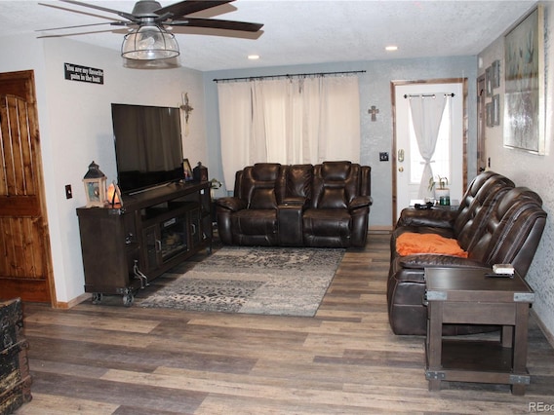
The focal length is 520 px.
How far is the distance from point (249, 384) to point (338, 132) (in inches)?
186

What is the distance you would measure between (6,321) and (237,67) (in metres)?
5.23

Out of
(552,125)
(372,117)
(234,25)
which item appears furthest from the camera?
(372,117)

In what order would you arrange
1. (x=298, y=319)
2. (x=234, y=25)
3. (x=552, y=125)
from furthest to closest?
(x=298, y=319) > (x=552, y=125) > (x=234, y=25)

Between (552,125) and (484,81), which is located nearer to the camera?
(552,125)

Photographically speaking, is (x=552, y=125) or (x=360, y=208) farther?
(x=360, y=208)

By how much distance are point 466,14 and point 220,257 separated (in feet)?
12.0

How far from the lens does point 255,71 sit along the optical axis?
7416mm

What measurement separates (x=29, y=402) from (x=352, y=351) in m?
2.00

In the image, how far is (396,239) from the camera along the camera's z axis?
463 cm

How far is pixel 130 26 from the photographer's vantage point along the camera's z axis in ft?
8.60

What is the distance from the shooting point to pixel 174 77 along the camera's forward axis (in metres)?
6.59

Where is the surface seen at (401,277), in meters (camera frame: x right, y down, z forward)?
(0.83, 0.47, 3.46)

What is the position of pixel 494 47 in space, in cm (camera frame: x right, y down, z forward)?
(229, -168, 543)

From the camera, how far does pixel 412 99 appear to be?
6974 mm

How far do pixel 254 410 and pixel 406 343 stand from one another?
1275 mm

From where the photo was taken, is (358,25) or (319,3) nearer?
(319,3)

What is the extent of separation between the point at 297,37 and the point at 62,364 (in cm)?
352

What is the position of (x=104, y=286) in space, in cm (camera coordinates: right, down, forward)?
(-153, 71, 461)

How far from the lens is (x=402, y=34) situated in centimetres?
504

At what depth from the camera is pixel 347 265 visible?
5.62m

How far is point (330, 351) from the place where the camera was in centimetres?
349

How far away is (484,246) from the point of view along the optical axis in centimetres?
355
